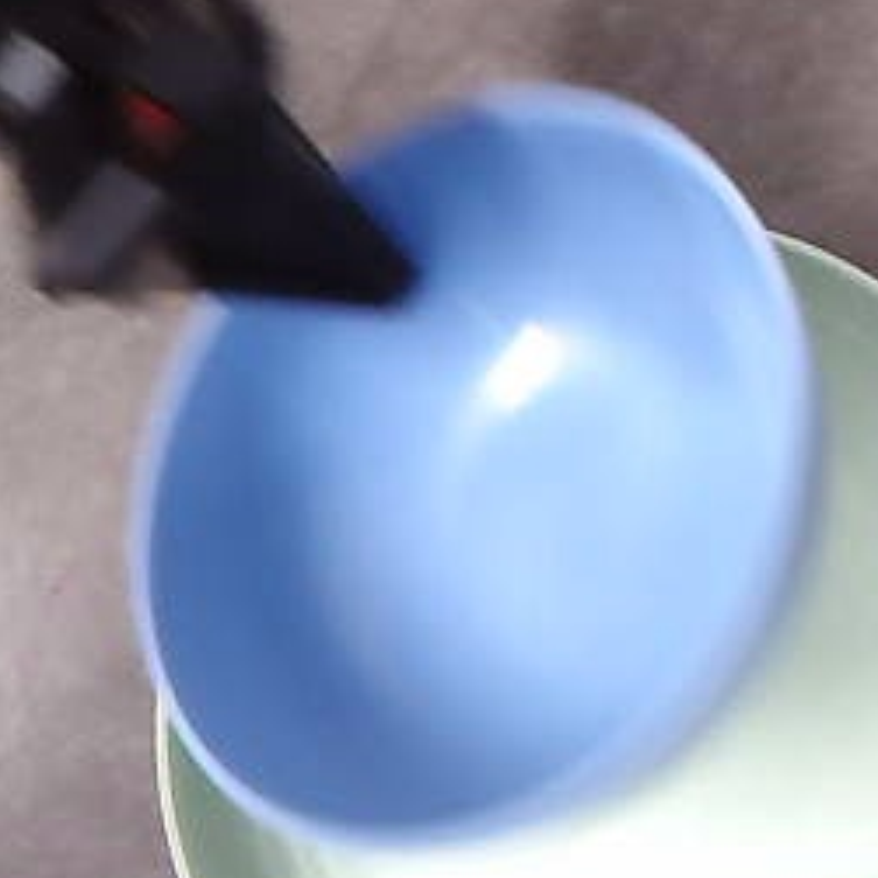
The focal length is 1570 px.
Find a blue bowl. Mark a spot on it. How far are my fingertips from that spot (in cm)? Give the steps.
Where the fingertips would meet: at (414, 688), depth ~ 12.3 cm
Blue bowl: at (470, 540), depth ~ 32.9 cm
Ahead = object depth - fingertip depth = 32.9 - 12.3 = 20.6 cm
Right of the fingertips ~ 1.3 cm
Down from the fingertips ~ 1.9 cm
Total distance = sqrt(ahead**2 + right**2 + down**2) = sqrt(20.6**2 + 1.3**2 + 1.9**2) = 20.7 cm
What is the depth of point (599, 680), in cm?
30.4
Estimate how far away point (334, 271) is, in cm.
31.2
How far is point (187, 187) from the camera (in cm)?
29.1
